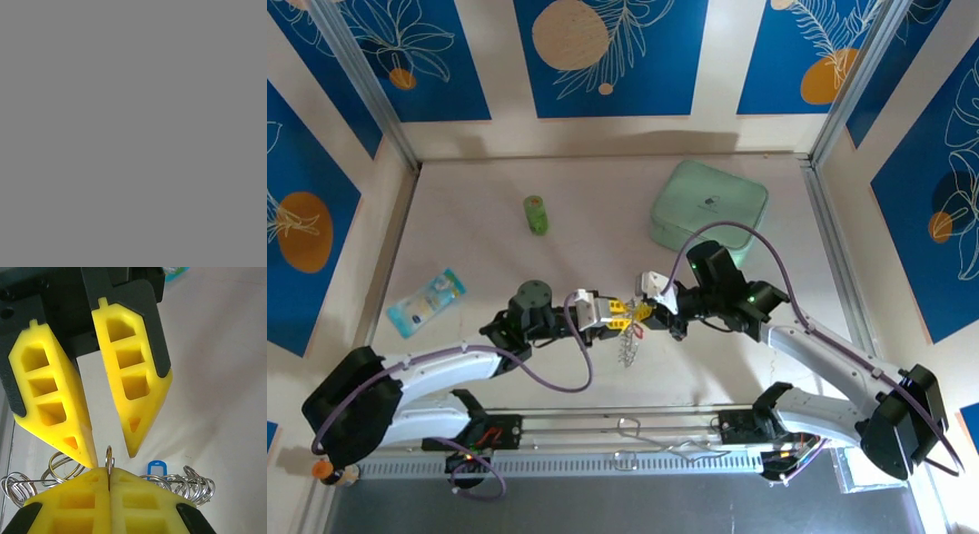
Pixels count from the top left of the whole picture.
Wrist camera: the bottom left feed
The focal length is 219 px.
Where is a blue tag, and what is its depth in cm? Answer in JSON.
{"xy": [156, 469], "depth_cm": 26.6}
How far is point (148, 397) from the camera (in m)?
0.090
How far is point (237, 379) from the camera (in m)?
0.333
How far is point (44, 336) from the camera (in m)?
0.091
